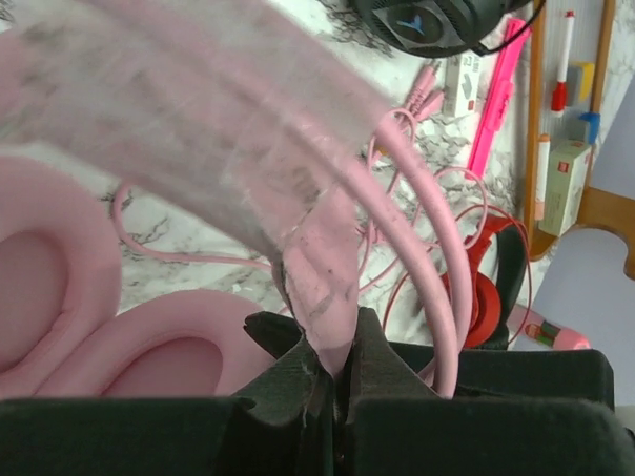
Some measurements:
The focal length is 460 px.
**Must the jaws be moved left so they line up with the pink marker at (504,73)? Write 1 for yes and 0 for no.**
0

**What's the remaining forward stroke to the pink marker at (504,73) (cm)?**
The remaining forward travel before the fingers are even with the pink marker at (504,73) is 35.0cm.

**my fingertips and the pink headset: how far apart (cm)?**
The pink headset sits 8.7cm from the gripper's fingertips.

